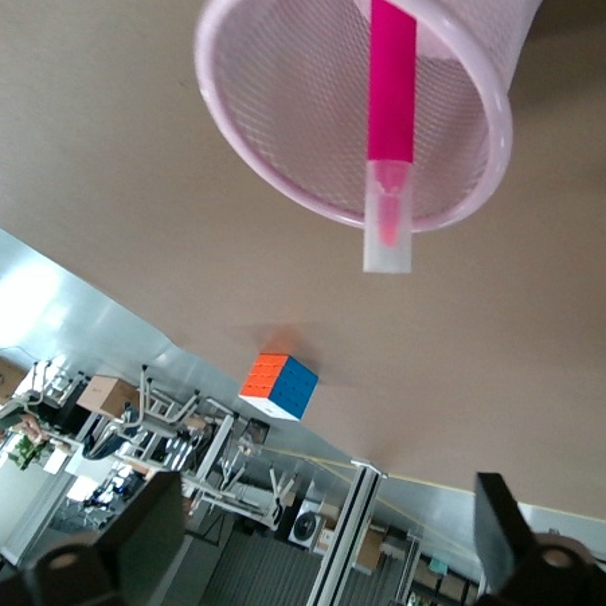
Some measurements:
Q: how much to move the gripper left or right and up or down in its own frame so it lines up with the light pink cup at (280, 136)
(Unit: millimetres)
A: 18mm to the left, 113mm up
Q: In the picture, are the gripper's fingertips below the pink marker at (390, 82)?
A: yes
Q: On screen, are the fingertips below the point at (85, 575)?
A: no
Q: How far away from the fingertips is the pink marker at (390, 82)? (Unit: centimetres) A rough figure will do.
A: 12cm
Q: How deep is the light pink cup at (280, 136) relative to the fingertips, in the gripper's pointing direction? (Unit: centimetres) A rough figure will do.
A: 2cm
